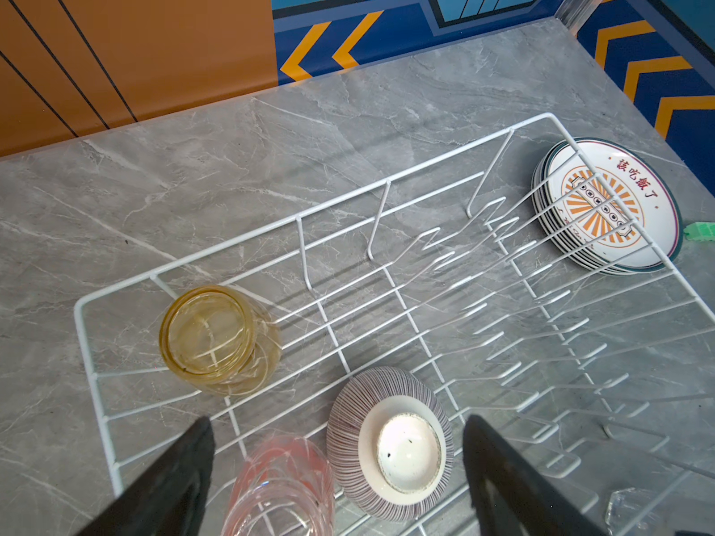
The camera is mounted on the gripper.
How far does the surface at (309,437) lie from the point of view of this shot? The surface at (309,437) sits about 11.5 inches away.
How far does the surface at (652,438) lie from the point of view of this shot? The surface at (652,438) sits about 13.8 inches away.
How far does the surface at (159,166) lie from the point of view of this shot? The surface at (159,166) sits about 13.8 inches away.
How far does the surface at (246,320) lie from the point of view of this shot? The surface at (246,320) sits about 8.1 inches away.
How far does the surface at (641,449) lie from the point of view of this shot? The surface at (641,449) sits about 13.4 inches away.
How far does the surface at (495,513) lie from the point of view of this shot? The surface at (495,513) sits about 3.3 inches away.
